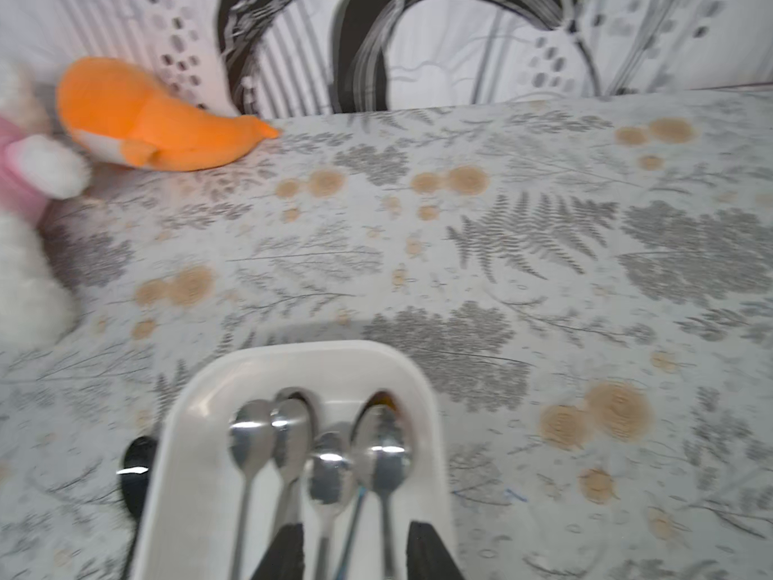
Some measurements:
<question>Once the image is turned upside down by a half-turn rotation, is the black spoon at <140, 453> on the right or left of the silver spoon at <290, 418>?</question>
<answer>Right</answer>
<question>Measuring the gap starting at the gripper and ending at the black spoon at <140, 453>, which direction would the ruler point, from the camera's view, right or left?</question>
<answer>Left</answer>
